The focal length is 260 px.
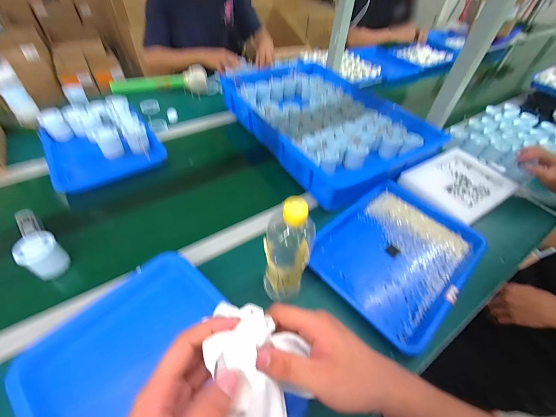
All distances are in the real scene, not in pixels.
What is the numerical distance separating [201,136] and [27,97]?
2.022 feet

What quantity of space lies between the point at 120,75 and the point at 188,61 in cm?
146.0

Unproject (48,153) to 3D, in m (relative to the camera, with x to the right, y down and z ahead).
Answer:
(-0.578, -0.138, 0.645)

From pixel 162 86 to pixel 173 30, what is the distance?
34.5 centimetres

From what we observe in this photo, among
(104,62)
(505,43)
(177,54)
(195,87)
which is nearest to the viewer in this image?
(195,87)

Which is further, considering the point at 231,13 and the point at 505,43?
the point at 505,43

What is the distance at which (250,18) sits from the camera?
46.17 inches

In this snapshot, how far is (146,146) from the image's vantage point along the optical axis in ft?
2.272

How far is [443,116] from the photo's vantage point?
2.296ft

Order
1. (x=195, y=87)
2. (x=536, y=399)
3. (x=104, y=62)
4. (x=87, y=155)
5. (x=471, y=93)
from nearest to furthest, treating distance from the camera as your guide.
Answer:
(x=536, y=399) < (x=87, y=155) < (x=195, y=87) < (x=471, y=93) < (x=104, y=62)

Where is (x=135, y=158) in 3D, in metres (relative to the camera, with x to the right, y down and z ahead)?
(-0.396, -0.138, 0.711)

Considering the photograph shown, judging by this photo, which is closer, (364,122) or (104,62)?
(364,122)

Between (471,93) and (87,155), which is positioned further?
(471,93)

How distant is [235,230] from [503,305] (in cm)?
63.3

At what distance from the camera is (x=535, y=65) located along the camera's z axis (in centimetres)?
182.3

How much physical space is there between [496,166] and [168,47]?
129.2 cm

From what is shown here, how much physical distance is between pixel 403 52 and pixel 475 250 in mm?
1178

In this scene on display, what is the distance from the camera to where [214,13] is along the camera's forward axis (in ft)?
3.631

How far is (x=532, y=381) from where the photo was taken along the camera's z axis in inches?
21.71

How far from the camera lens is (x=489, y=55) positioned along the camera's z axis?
5.702ft

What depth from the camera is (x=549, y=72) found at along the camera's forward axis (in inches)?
42.73

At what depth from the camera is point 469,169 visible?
2.306 feet

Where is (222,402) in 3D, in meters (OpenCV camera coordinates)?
(-0.039, 0.135, 0.178)
